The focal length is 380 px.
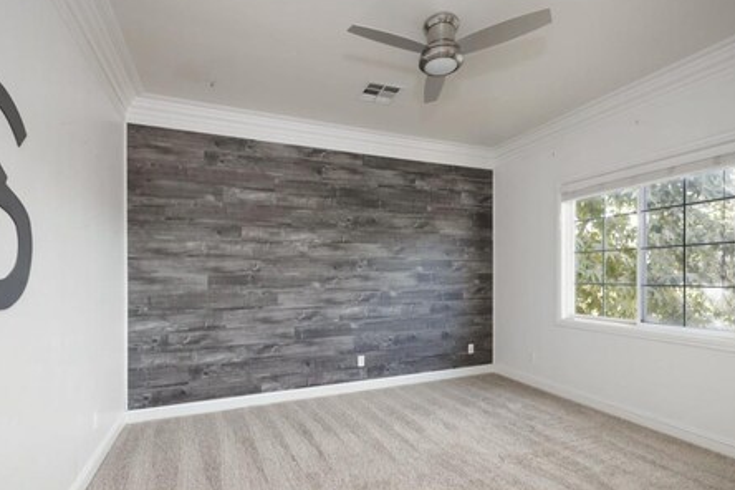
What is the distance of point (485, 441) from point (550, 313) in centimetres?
173

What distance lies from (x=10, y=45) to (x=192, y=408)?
2.88 m

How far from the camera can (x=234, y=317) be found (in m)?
3.56

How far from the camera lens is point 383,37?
2095 millimetres

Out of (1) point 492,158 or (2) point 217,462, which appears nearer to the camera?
(2) point 217,462

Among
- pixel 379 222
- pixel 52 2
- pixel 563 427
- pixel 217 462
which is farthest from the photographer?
pixel 379 222

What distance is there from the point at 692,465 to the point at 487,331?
2.42 meters

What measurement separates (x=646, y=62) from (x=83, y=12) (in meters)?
3.64

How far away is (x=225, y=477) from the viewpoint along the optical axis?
225cm

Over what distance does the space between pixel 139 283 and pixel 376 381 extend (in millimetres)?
2511

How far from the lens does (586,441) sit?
108 inches

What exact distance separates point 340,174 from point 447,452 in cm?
281

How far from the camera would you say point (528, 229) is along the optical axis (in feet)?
14.1

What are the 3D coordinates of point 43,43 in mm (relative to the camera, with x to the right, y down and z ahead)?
(-1480, -906, 1809)

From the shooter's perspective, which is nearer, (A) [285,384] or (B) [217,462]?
(B) [217,462]

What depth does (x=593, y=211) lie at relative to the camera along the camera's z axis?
12.3 ft

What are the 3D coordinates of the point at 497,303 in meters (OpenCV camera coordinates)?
(1.60, 0.75, 4.70)

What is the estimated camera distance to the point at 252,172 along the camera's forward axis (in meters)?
3.75

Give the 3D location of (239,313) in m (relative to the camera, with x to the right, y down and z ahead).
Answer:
(-1.23, 0.67, 3.58)

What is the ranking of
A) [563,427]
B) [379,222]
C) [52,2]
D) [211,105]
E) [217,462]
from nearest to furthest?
[52,2] → [217,462] → [563,427] → [211,105] → [379,222]

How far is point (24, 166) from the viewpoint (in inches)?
62.8

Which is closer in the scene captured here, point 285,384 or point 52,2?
point 52,2

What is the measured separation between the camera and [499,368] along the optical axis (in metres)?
4.60
